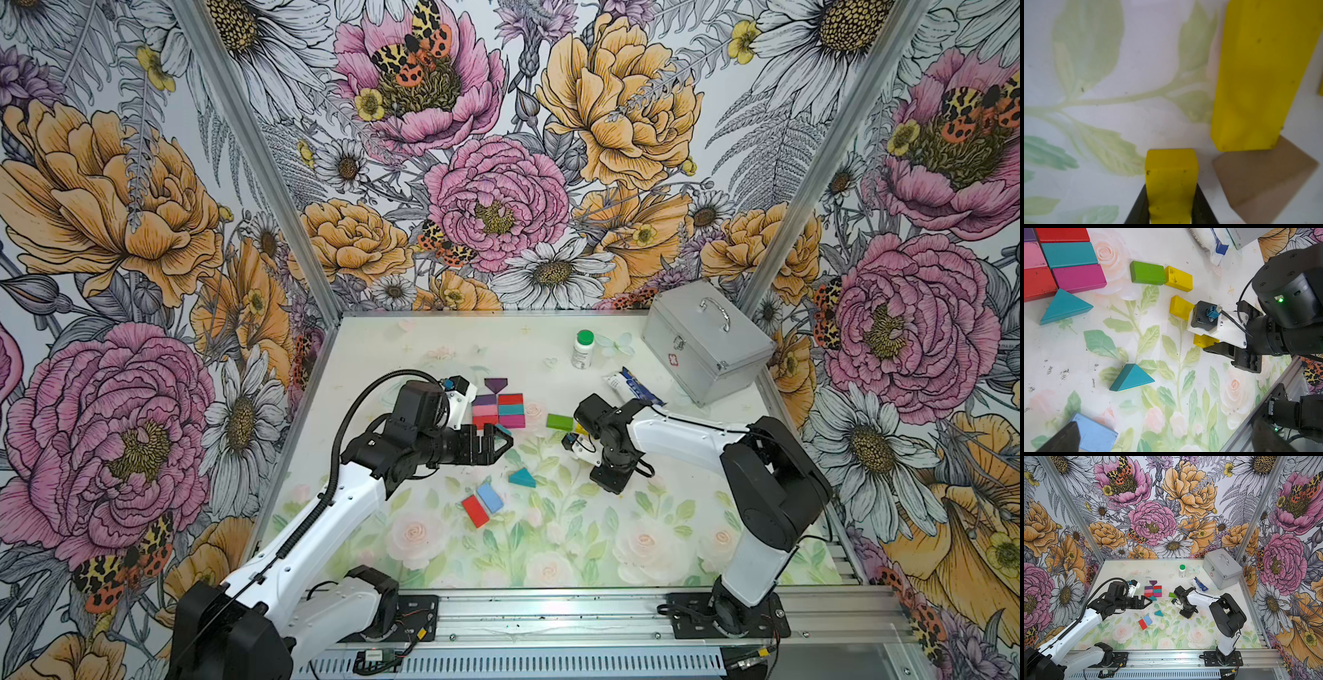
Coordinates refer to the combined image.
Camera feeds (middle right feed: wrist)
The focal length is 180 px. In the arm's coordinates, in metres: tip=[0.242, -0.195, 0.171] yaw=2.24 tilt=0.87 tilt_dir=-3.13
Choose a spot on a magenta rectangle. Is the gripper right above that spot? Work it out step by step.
Magenta rectangle: pixel (1080, 276)
Going straight down, the gripper lands at: (1093, 393)
Error right in the picture ~ -0.027 m
Error up in the picture ~ 0.141 m
Picture right, in the arm's axes = (cos(yaw), sin(yaw)) = (cos(2.24), sin(2.24)) = (-0.620, 0.784)
Picture up, in the arm's axes = (-sin(yaw), cos(yaw)) = (-0.784, -0.620)
Move = error right * picture right + error up * picture up = -0.027 * (-0.620, 0.784) + 0.141 * (-0.784, -0.620) = (-0.094, -0.109) m
Goal = tip + move = (0.242, -0.195) + (-0.094, -0.109) = (0.148, -0.304) m
Distance to move = sqrt((-0.094)**2 + (-0.109)**2) = 0.144 m
Lined up (within 0.02 m)? 0.144 >= 0.02, so no
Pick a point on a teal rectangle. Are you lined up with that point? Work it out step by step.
Teal rectangle: pixel (1069, 254)
Going straight down, the gripper lands at: (1093, 393)
Error right in the picture ~ -0.042 m
Error up in the picture ~ 0.166 m
Picture right, in the arm's axes = (cos(yaw), sin(yaw)) = (cos(2.24), sin(2.24)) = (-0.620, 0.784)
Picture up, in the arm's axes = (-sin(yaw), cos(yaw)) = (-0.784, -0.620)
Move = error right * picture right + error up * picture up = -0.042 * (-0.620, 0.784) + 0.166 * (-0.784, -0.620) = (-0.104, -0.136) m
Goal = tip + move = (0.242, -0.195) + (-0.104, -0.136) = (0.138, -0.331) m
Distance to move = sqrt((-0.104)**2 + (-0.136)**2) = 0.171 m
Lined up (within 0.02 m)? 0.171 >= 0.02, so no
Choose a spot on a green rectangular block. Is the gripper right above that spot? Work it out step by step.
Green rectangular block: pixel (1147, 273)
Going straight down, the gripper lands at: (1093, 393)
Error right in the picture ~ 0.073 m
Error up in the picture ~ 0.177 m
Picture right, in the arm's axes = (cos(yaw), sin(yaw)) = (cos(2.24), sin(2.24)) = (-0.620, 0.784)
Picture up, in the arm's axes = (-sin(yaw), cos(yaw)) = (-0.784, -0.620)
Move = error right * picture right + error up * picture up = 0.073 * (-0.620, 0.784) + 0.177 * (-0.784, -0.620) = (-0.184, -0.053) m
Goal = tip + move = (0.242, -0.195) + (-0.184, -0.053) = (0.058, -0.248) m
Distance to move = sqrt((-0.184)**2 + (-0.053)**2) = 0.191 m
Lined up (within 0.02 m)? 0.191 >= 0.02, so no
